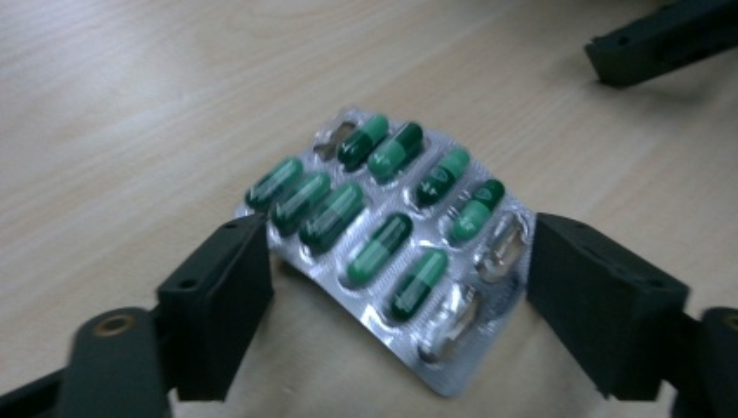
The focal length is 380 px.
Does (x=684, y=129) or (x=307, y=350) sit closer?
(x=307, y=350)

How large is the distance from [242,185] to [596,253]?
0.100 meters

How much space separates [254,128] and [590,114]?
0.123 metres

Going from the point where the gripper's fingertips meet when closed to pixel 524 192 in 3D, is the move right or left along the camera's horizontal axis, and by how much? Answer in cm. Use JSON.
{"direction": "right", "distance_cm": 4.1}

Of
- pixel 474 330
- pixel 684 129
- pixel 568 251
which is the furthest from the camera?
pixel 684 129

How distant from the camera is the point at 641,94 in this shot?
14.5 cm

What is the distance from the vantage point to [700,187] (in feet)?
0.409

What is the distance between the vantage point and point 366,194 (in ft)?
0.370

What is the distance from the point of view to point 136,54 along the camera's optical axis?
152mm

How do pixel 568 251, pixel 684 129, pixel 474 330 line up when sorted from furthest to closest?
pixel 684 129 > pixel 474 330 > pixel 568 251

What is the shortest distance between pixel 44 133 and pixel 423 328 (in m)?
0.145

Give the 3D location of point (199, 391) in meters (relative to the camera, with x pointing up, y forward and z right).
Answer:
(-0.031, 0.065, -0.029)

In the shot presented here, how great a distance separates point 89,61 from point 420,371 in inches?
6.64

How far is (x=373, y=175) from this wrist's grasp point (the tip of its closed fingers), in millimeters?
20

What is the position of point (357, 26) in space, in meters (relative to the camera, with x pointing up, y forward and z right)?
(0.078, 0.161, -0.005)

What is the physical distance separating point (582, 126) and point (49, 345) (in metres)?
0.179

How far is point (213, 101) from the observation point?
0.140 m

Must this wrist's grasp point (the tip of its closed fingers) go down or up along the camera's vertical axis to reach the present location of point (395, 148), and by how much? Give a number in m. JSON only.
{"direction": "up", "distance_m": 0.026}

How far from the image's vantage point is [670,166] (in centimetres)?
12.9

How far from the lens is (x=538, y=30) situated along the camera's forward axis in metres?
0.162

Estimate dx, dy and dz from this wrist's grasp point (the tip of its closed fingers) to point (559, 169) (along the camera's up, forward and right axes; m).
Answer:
(0.021, 0.014, 0.055)

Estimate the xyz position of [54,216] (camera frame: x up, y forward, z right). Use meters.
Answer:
(-0.002, 0.117, -0.098)

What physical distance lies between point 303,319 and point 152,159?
0.252 feet

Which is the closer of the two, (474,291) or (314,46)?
(474,291)

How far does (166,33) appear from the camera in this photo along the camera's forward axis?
0.518 ft

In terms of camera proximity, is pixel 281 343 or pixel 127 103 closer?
pixel 281 343

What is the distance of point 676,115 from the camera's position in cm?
14.0
